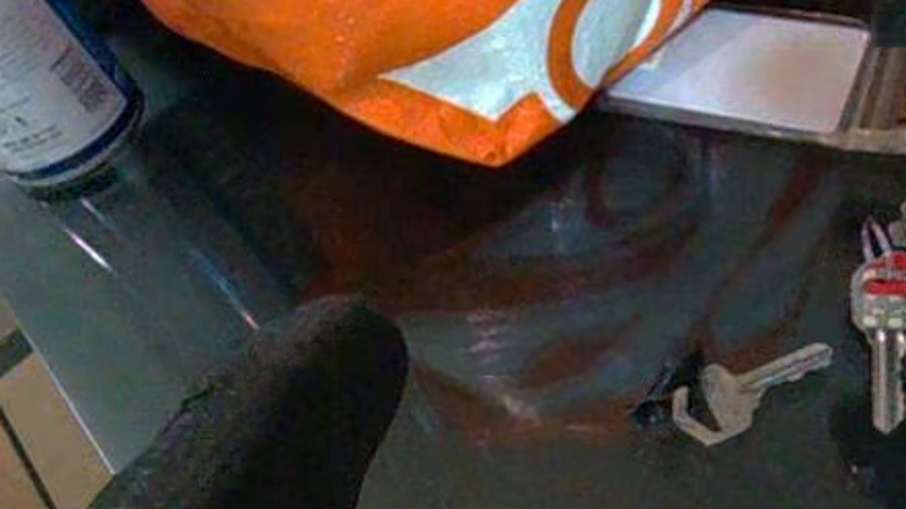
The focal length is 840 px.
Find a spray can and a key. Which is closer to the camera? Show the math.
Spray can: at (21, 87), depth ~ 27.9 cm
Key: at (888, 296), depth ~ 22.2 cm
Depths: 22.2 < 27.9
Answer: key
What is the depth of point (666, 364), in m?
0.230
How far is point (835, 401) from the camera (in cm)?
21.5
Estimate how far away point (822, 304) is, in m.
0.232
